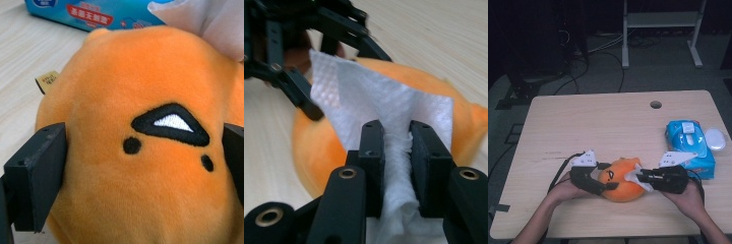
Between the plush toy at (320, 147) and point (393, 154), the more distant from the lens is the plush toy at (320, 147).
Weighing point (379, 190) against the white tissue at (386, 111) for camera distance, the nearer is point (379, 190).
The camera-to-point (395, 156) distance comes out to 0.094 metres.
